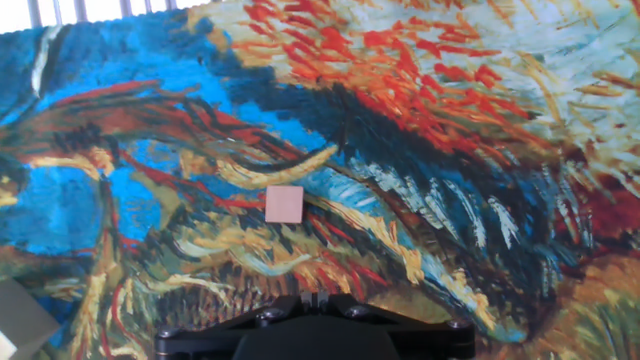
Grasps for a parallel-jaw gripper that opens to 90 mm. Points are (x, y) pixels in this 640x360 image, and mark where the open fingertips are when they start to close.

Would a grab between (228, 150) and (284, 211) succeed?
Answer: No

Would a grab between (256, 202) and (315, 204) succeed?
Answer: Yes

